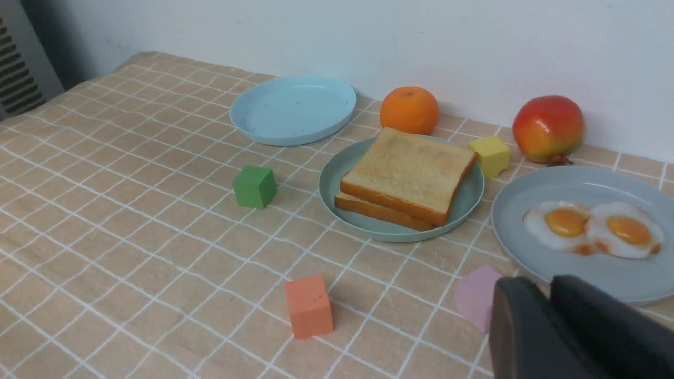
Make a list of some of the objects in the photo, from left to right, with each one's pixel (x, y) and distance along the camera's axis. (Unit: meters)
1. green block: [254, 187]; 0.535 m
2. light blue plate: [294, 110]; 0.721 m
3. orange block: [309, 310]; 0.393 m
4. toast bread slice: [343, 201]; 0.528 m
5. orange fruit: [413, 110]; 0.601 m
6. toast bread slice: [418, 177]; 0.506 m
7. gray-green plate: [471, 191]; 0.529 m
8. pink block: [474, 294]; 0.392 m
9. yellow block: [494, 154]; 0.539 m
10. red apple: [547, 129]; 0.525 m
11. fried egg: [557, 225]; 0.476 m
12. fried egg: [624, 230]; 0.456 m
13. gray plate: [635, 282]; 0.425 m

